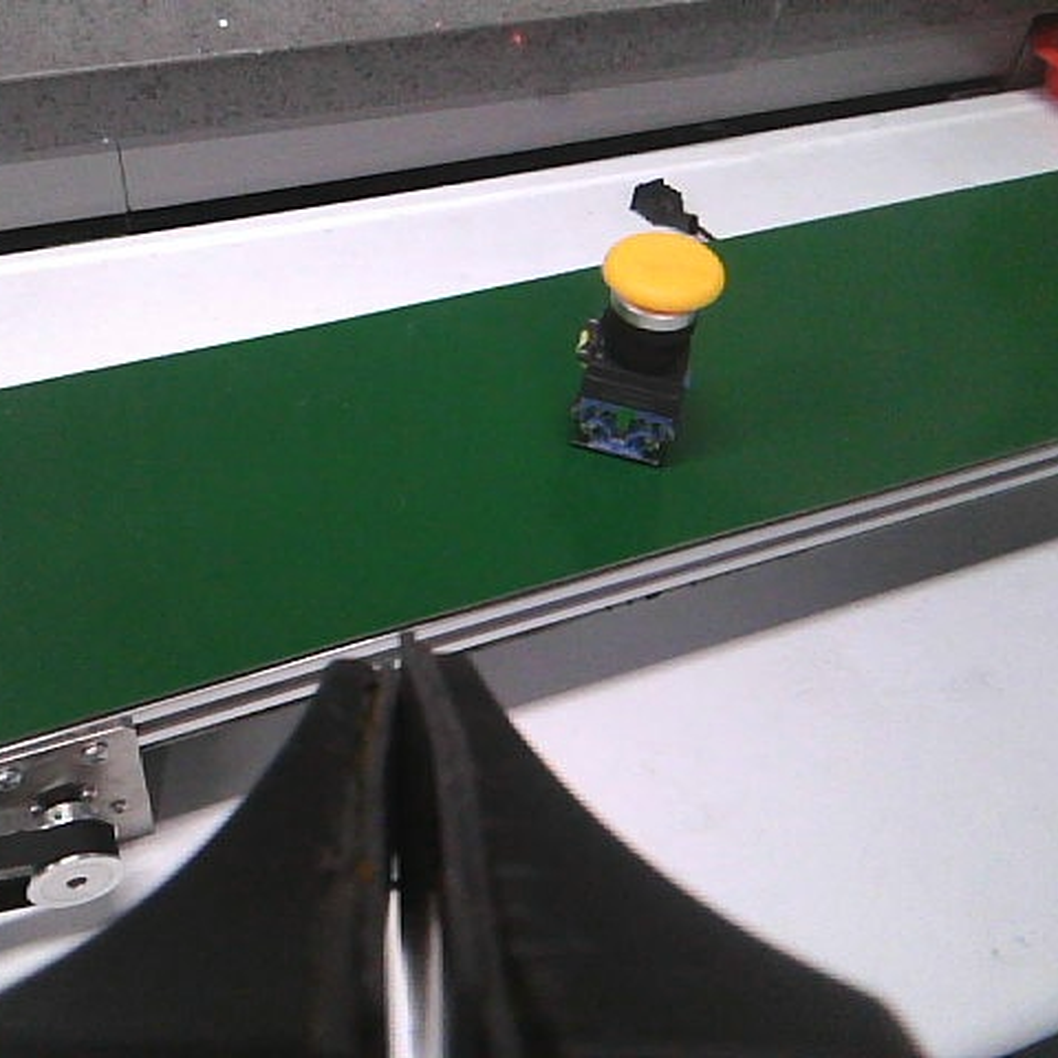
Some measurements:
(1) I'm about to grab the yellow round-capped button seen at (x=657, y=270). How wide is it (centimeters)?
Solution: 3.7 cm
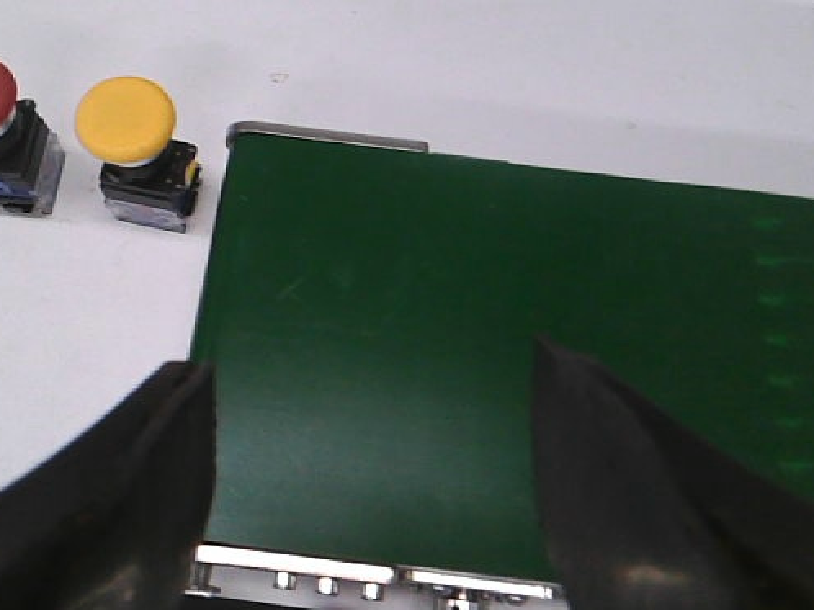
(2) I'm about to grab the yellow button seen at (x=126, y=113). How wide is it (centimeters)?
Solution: 3.8 cm
